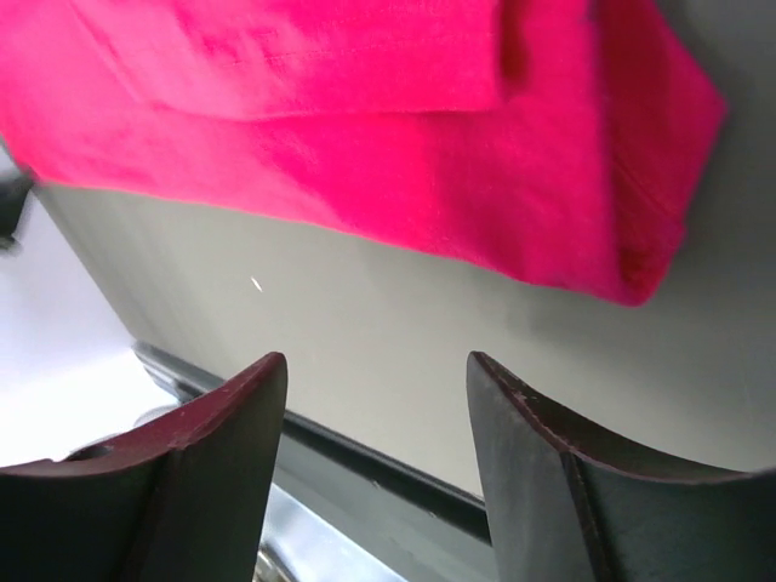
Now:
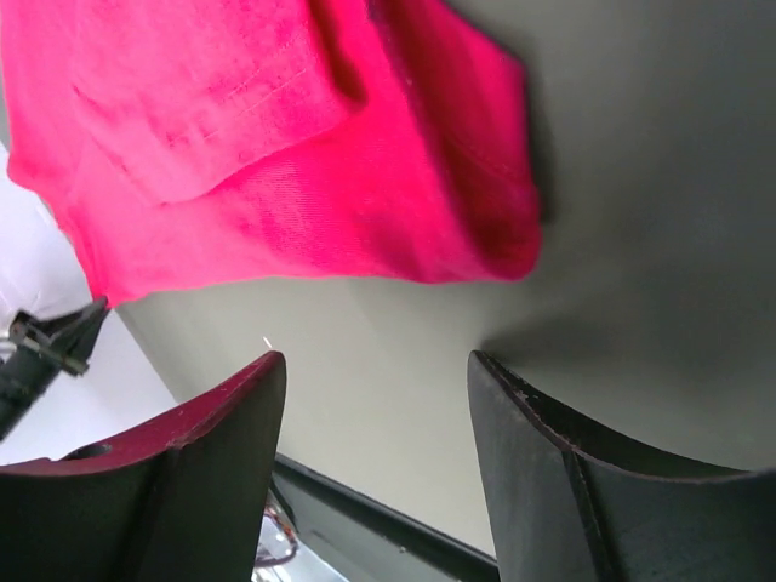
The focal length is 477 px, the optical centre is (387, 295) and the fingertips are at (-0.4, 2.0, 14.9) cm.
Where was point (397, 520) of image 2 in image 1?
[366, 457]
